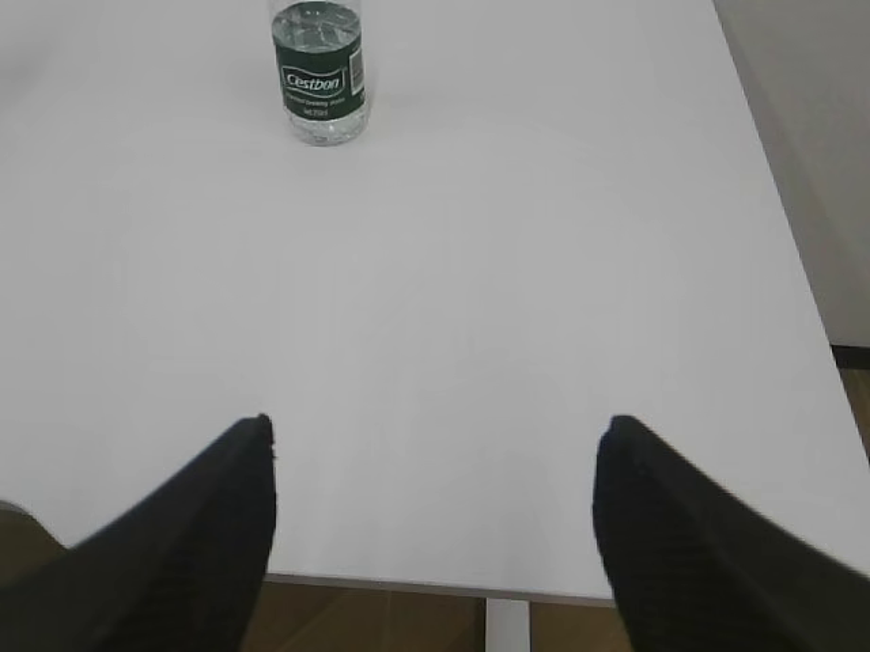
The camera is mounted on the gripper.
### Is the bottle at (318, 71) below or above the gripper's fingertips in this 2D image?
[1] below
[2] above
2

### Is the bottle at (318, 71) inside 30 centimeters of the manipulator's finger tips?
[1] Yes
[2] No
2

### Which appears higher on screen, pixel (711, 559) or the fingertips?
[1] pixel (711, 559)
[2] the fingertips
2

